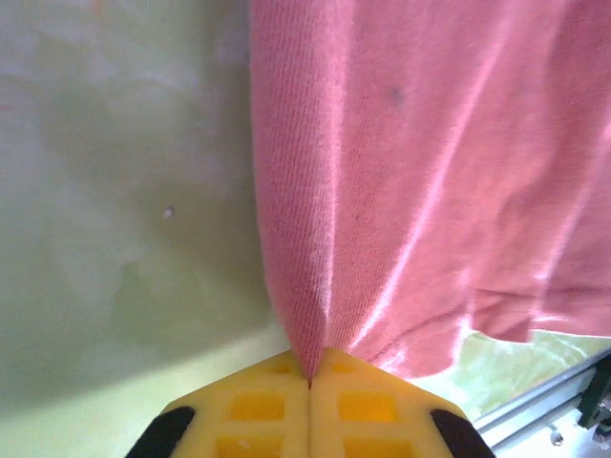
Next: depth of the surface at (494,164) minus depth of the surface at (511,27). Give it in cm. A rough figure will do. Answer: approximately 2 centimetres
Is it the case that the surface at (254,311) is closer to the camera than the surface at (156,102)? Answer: no
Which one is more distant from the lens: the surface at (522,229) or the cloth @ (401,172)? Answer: the surface at (522,229)
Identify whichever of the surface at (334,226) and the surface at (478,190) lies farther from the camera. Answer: the surface at (478,190)
